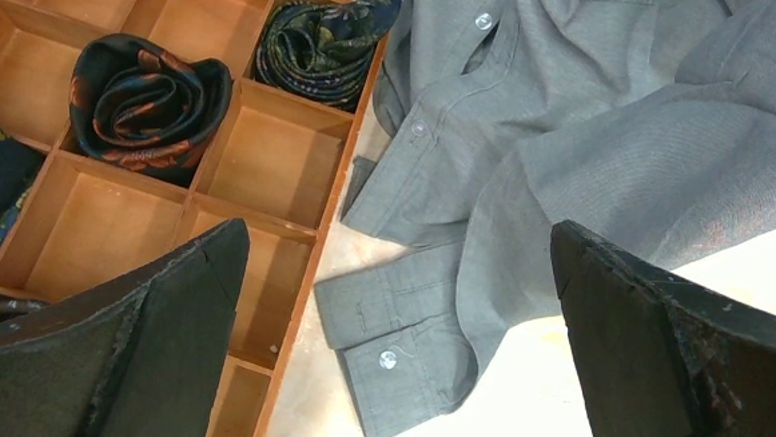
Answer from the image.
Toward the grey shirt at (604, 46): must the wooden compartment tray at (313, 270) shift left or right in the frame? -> right
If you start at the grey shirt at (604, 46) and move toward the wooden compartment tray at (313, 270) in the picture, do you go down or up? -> down
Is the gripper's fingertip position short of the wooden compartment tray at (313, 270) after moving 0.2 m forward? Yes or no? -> no
